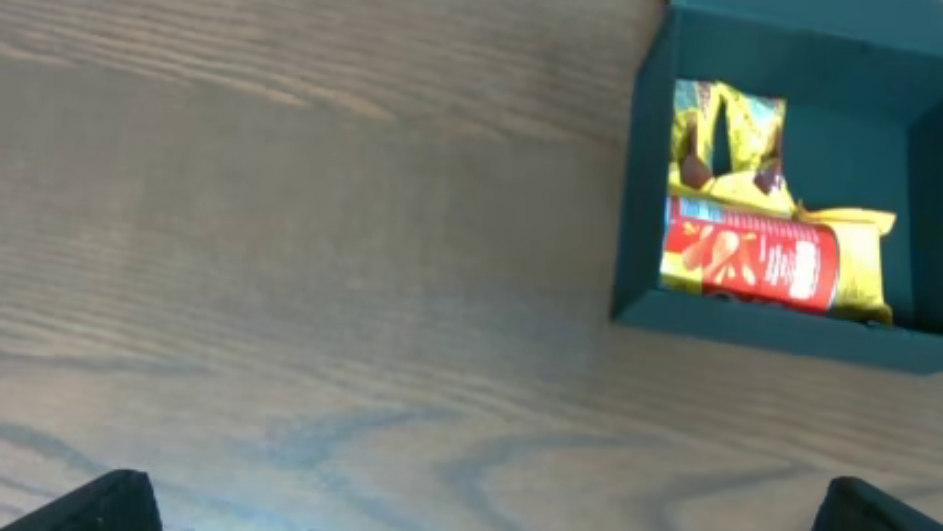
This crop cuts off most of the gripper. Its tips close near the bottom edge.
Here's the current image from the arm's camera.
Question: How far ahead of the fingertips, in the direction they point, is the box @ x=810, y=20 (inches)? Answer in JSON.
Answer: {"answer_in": 14.8}

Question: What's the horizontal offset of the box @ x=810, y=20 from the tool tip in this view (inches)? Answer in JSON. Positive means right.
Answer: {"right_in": 7.8}

